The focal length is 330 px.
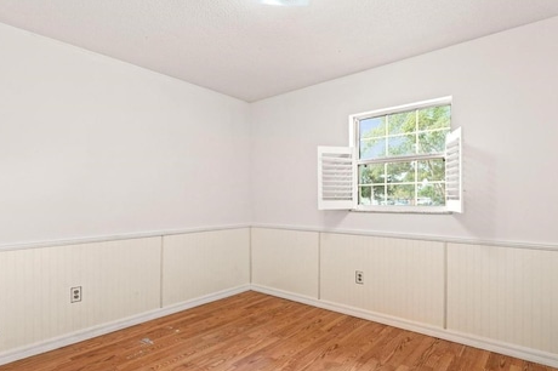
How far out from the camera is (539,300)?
237cm

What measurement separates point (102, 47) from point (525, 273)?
3.86m

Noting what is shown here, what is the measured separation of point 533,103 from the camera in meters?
2.49

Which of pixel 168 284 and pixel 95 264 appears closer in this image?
pixel 95 264

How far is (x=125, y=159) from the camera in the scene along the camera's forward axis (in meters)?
3.12

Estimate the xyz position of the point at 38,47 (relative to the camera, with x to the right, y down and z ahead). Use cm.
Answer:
(-189, -107, 263)

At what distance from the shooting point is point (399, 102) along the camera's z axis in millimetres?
3137

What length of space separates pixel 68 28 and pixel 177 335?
2622 mm

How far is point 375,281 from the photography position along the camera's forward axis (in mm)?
3176

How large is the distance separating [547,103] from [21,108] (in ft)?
12.9

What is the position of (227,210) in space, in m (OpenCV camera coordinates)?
(-0.65, 0.33, 4.09)

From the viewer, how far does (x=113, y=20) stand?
2427 mm

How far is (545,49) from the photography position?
2466 millimetres

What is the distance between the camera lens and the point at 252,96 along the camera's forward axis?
421 centimetres

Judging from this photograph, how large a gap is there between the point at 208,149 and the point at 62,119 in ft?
4.96

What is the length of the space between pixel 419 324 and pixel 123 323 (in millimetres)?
2721

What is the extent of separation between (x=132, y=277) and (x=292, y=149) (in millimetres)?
2240

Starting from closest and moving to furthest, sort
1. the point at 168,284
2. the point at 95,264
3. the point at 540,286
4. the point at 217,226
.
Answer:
the point at 540,286 → the point at 95,264 → the point at 168,284 → the point at 217,226

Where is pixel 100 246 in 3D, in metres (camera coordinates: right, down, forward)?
(-1.60, 0.56, 2.87)

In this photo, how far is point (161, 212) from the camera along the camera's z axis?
338 centimetres

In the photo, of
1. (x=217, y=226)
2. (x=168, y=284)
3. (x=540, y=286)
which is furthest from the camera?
(x=217, y=226)

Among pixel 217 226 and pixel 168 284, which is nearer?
pixel 168 284
